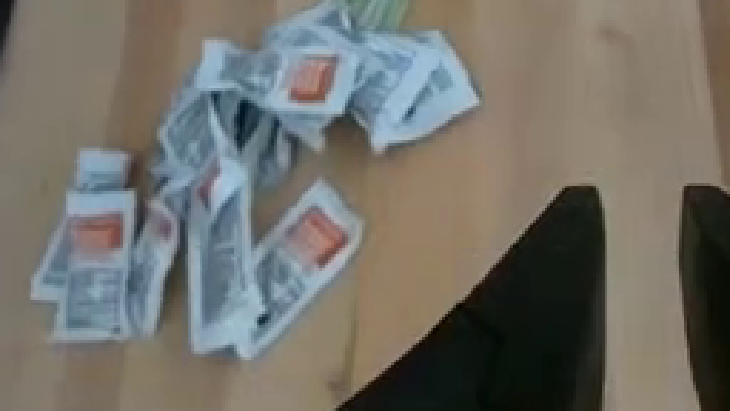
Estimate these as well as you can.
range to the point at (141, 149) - 41 centimeters
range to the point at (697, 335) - 9 centimeters
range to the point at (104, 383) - 37 centimeters
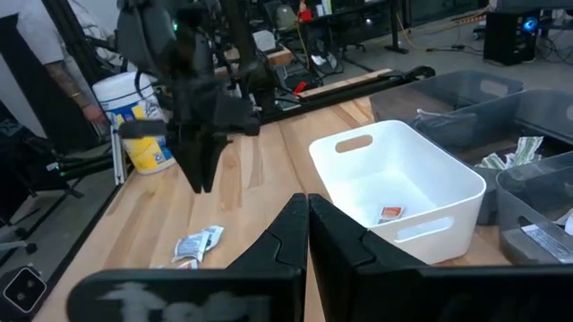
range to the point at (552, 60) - 277 centimeters
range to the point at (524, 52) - 288 centimeters
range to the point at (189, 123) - 36 centimeters
